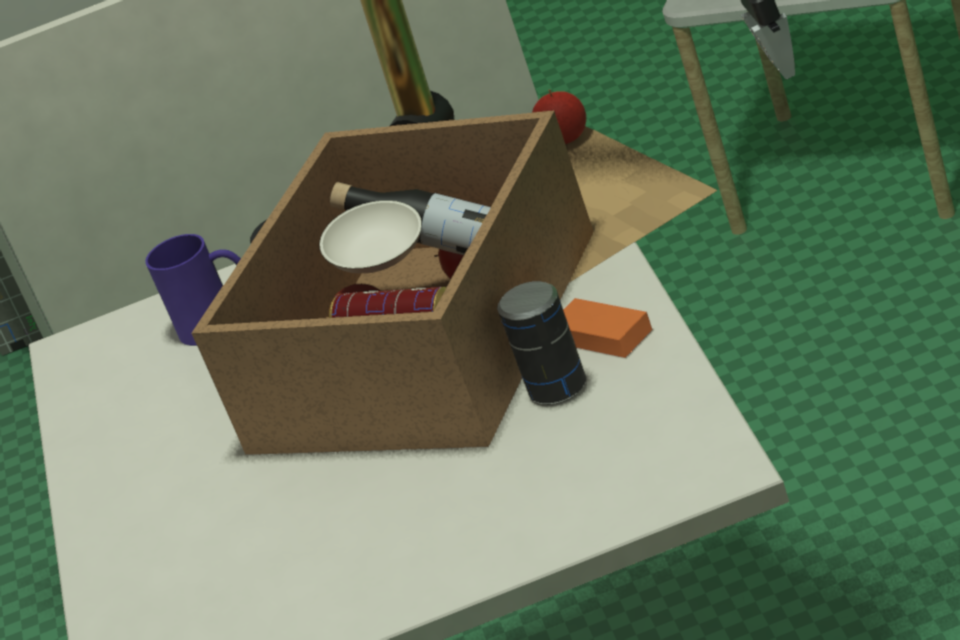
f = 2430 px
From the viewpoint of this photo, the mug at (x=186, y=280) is 2.89 metres away.
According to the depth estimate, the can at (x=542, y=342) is 2.56 metres from the camera.
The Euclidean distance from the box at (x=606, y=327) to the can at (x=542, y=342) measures 0.12 metres.
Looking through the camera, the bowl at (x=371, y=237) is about 2.76 metres away.
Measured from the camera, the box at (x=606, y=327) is 2.65 metres away.
